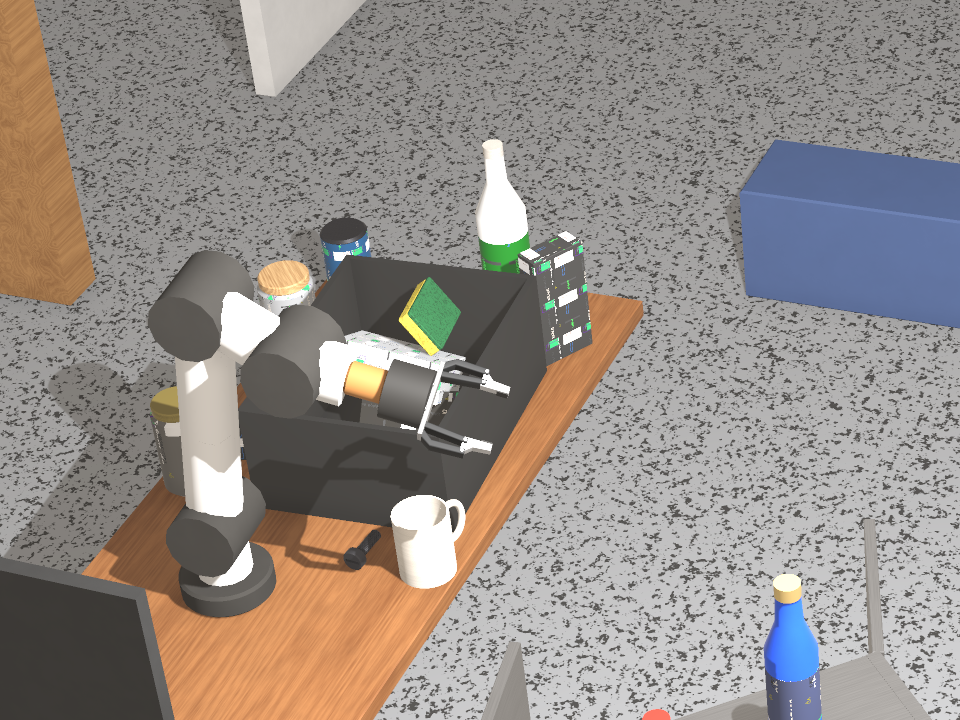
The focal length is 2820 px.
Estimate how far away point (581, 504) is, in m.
4.934
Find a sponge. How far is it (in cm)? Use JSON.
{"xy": [429, 316], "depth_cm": 402.8}
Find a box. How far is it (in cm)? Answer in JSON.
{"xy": [560, 294], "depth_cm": 414.6}
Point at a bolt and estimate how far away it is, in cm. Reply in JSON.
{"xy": [359, 553], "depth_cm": 383.3}
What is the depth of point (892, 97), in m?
5.961
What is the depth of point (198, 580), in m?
3.810
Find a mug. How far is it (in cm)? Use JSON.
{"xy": [426, 540], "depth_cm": 375.3}
